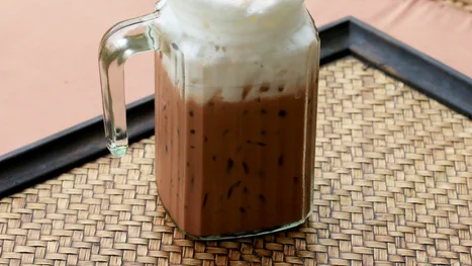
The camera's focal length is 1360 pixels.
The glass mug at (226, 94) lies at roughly 0.623 m from the camera.
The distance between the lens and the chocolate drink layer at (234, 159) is 0.643 m.
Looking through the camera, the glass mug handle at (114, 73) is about 0.647 m away.
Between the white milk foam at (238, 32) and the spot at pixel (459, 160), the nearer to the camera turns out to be the white milk foam at (238, 32).
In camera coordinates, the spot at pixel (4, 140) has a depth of 0.724 m.
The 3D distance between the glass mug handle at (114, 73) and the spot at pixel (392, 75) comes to 0.194 m.
